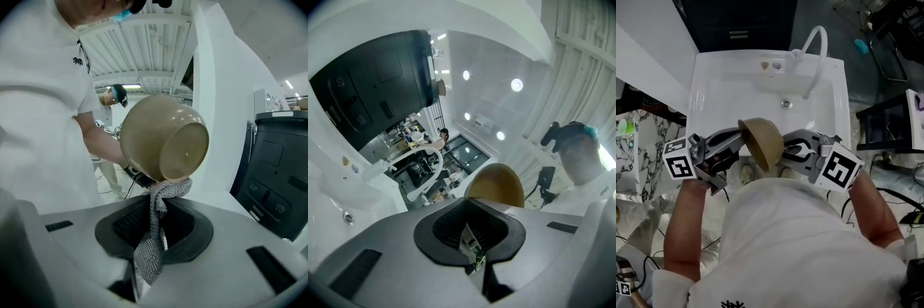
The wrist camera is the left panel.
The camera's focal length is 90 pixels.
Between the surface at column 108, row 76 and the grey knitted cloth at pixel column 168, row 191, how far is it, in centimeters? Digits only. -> 365.3
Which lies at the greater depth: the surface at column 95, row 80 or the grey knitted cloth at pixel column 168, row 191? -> surface at column 95, row 80
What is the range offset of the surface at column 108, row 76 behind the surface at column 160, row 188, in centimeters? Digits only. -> 213.8
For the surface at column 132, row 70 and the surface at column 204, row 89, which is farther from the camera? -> surface at column 132, row 70
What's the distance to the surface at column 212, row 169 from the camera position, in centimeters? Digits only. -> 45.7
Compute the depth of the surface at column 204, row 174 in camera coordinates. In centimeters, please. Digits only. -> 46.7
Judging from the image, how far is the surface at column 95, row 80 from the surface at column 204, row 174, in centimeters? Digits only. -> 389.4
